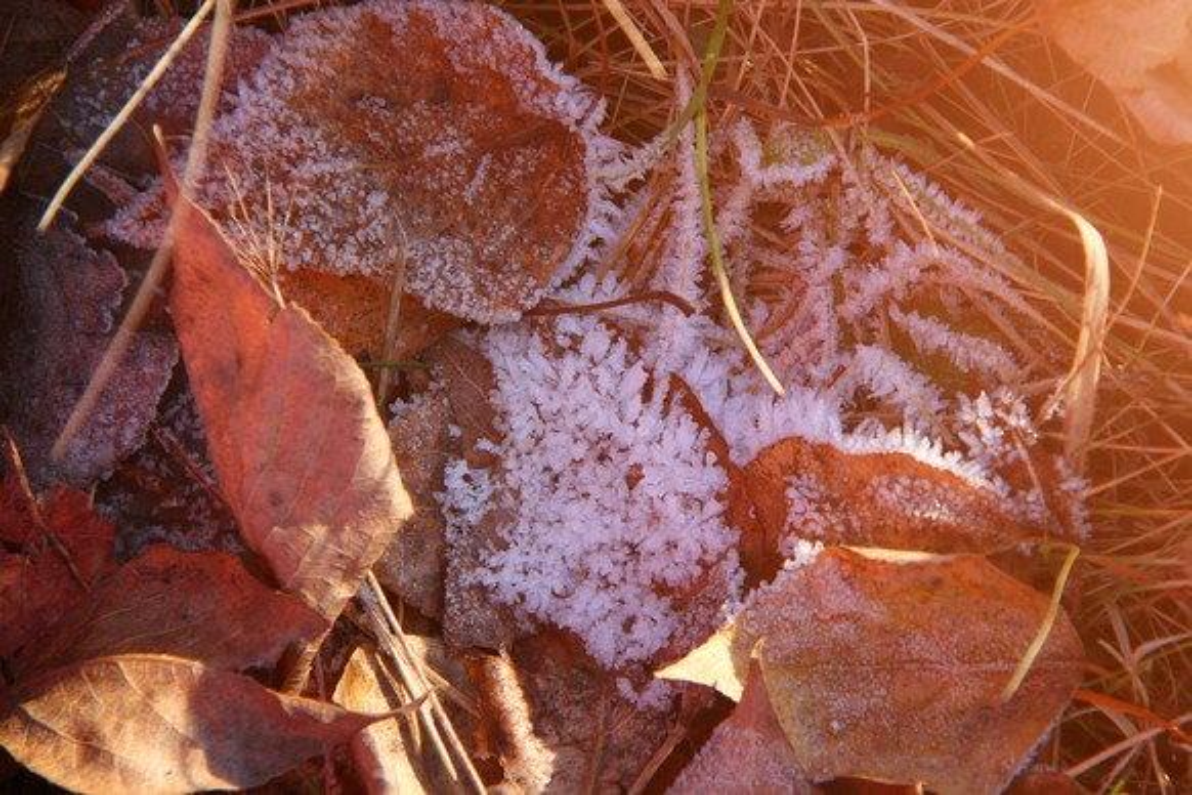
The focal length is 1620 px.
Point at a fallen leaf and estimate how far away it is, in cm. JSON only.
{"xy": [285, 425], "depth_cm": 19.2}
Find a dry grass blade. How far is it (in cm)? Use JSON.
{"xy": [1086, 341], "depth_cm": 21.4}
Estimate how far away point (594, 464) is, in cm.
21.8
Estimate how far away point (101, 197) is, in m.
0.212
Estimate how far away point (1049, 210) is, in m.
0.231
